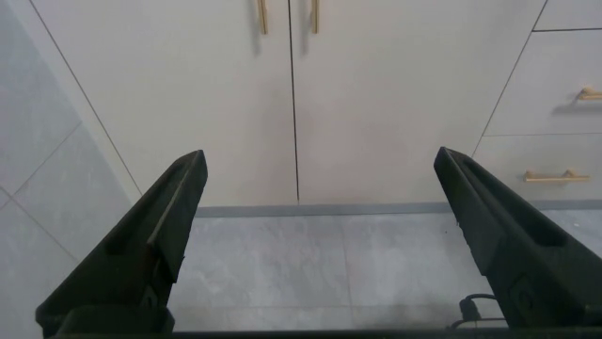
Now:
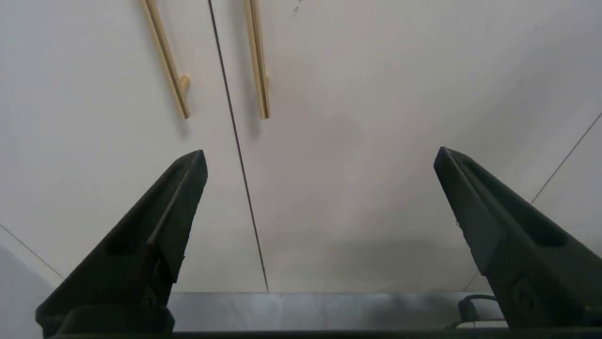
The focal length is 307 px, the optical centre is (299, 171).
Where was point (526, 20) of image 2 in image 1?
out of view
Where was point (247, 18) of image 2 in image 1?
out of view
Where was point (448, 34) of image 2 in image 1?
out of view
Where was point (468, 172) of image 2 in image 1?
on the gripper
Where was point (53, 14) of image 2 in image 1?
out of view
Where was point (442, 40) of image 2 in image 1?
out of view
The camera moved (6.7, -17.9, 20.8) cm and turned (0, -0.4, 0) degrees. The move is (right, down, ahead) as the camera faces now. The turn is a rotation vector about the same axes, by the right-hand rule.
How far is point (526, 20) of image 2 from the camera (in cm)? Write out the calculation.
Match in image 1: out of view, so can't triangulate
Depth by eye: about 24.9 cm
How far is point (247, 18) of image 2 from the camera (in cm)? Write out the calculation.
Match in image 1: out of view, so can't triangulate
Depth by eye: about 23.7 cm
